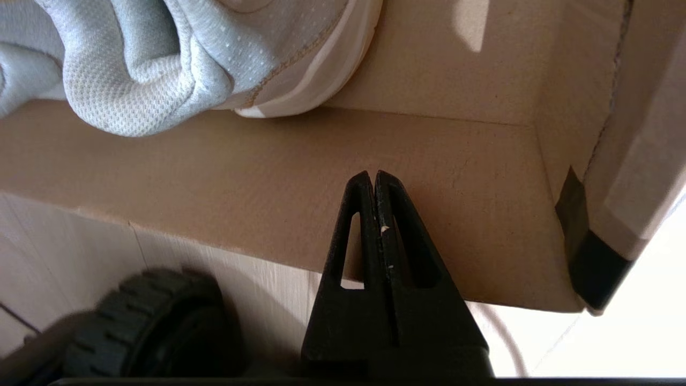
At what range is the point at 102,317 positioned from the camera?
0.286 m

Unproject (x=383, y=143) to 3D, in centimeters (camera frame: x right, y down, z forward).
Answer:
(1.9, -2.5, 17.0)

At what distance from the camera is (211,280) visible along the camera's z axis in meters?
0.364

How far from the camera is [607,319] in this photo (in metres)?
0.222

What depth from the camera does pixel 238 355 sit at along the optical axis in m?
0.420

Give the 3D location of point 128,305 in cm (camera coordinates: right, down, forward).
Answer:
(-18.6, 9.6, 29.5)

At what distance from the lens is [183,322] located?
318 millimetres

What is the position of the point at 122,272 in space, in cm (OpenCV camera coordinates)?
(-28.5, 10.0, 43.8)

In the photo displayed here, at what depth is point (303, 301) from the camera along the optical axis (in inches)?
13.22

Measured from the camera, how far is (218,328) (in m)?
0.363

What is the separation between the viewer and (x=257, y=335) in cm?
40.2

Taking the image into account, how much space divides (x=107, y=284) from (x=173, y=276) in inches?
9.15

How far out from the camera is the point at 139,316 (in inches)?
11.31
